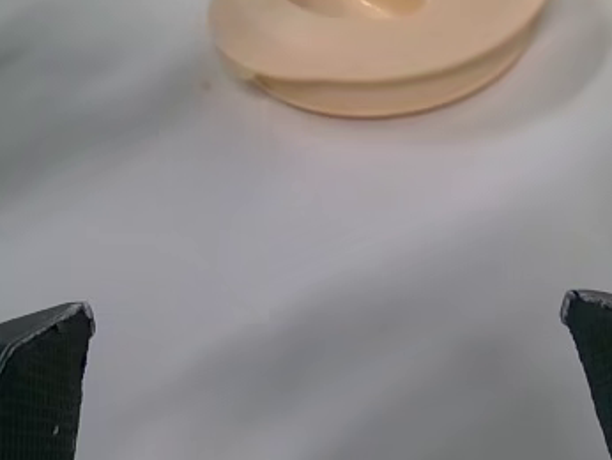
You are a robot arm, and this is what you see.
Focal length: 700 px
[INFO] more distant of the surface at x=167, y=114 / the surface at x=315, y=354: surface at x=167, y=114
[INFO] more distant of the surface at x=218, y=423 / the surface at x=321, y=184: surface at x=321, y=184
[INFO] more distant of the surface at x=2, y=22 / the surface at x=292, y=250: surface at x=2, y=22
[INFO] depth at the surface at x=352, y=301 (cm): 21.1
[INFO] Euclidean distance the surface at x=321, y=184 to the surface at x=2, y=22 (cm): 18.8
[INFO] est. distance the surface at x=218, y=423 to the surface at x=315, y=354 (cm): 3.4
